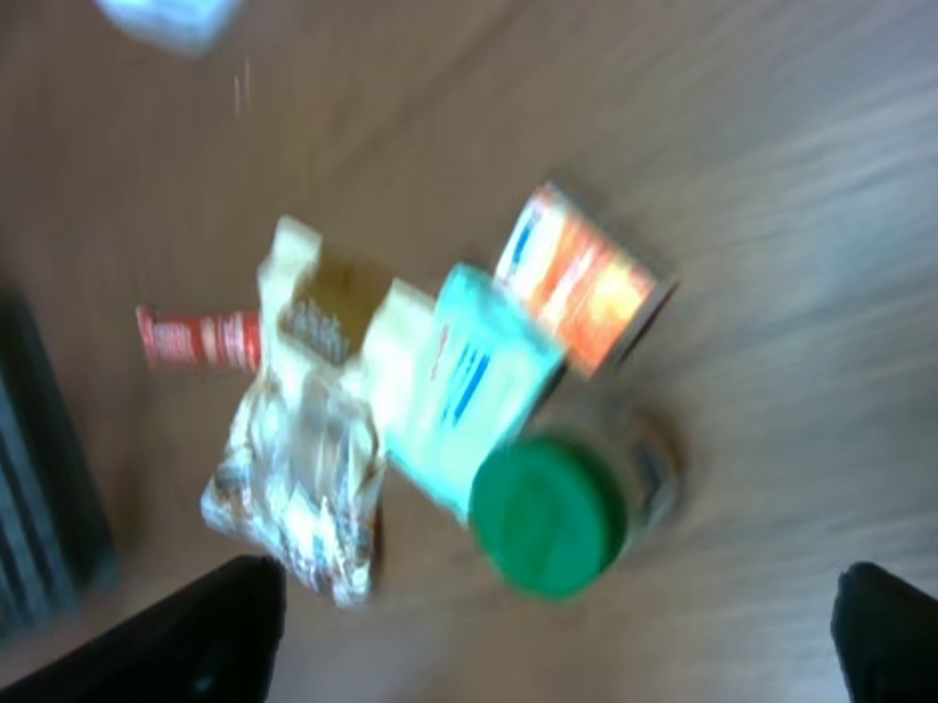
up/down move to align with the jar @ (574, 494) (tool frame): down 8 cm
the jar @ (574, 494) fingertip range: 16 cm
